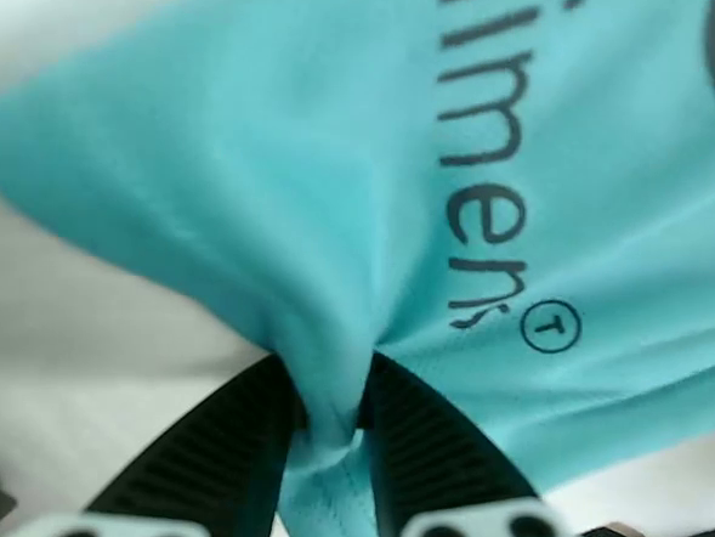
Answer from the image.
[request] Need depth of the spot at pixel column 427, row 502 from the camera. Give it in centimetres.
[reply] 8.3 cm
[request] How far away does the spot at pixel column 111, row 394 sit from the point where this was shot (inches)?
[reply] 4.4 in
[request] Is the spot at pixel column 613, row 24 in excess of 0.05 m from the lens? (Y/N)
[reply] Y
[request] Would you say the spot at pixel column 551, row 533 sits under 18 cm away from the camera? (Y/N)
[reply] Y
